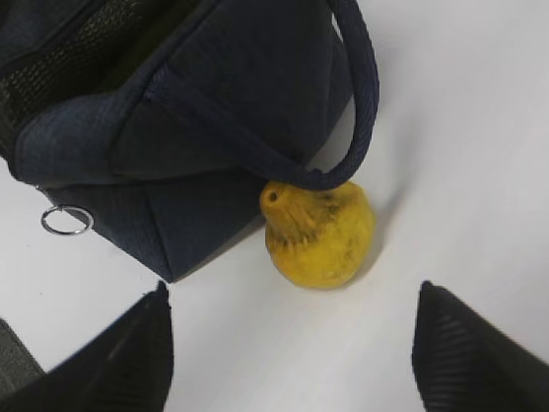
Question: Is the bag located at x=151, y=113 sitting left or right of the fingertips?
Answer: left

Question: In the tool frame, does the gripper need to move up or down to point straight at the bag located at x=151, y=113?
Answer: up

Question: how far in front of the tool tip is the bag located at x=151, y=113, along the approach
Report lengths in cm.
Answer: 11.4

